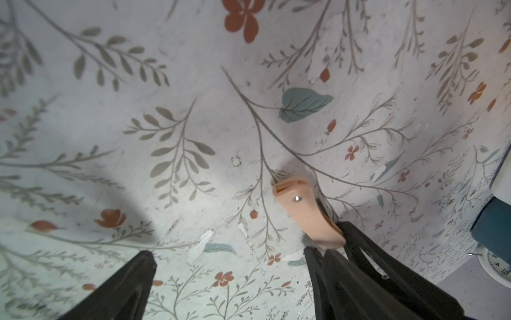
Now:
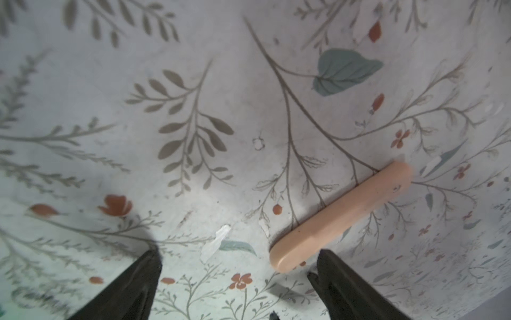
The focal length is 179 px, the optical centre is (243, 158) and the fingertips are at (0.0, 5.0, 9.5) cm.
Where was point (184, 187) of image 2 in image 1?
[173, 200]
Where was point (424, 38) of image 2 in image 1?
[363, 78]
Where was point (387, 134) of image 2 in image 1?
[341, 149]
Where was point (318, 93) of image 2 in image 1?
[283, 120]
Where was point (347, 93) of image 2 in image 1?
[306, 120]
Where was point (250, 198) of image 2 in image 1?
[230, 206]
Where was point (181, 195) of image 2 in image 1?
[169, 206]
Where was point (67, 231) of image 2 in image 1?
[64, 243]
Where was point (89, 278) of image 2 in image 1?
[82, 285]
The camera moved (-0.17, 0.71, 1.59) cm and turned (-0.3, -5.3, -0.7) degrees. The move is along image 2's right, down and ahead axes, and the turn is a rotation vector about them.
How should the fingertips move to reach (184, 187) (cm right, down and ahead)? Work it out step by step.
Same point in image 1: (173, 200)
Lens distortion: small, but non-square pixels can throw off triangulation
Depth ≈ 8.0 cm
Right of the camera = (x - centre x) * depth / focal length = (184 - 243) * 8.0 / 179 = -2.6 cm
Down from the camera = (y - centre y) * depth / focal length = (187 - 158) * 8.0 / 179 = 1.3 cm
From the fingertips = (right, down, depth) - fingertips = (-2.6, 1.3, 8.0) - (0.0, 5.0, 9.5) = (-2.6, -3.7, -1.5) cm
Is that point where the fingertips would close? no
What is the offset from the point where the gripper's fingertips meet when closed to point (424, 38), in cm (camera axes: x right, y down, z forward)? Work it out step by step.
Same point in image 1: (363, 78)
Lens distortion: small
Corrected for the turn = (363, 78) rotated by (0.3, 5.3, 0.7) degrees = (390, 73)
Disparity in y = 73 - 38 = 35 px
Pixels from centre = 73 - 158 = -85 px
Depth = (focal length * move down - pixels from centre * move ahead) / disparity = (179 * 0.71 - (-85) * 1.59) / 35 = (127.09 - (-135.15)) / 35 = 262.24 / 35 = 7.5 cm
Right of the camera ≈ 7.6 cm
Down from the camera ≈ -4.7 cm
From the fingertips = (right, down, depth) - fingertips = (7.6, -4.7, 7.5) - (0.0, 5.0, 9.5) = (7.6, -9.7, -2.0) cm
Is that point where the fingertips would close? no
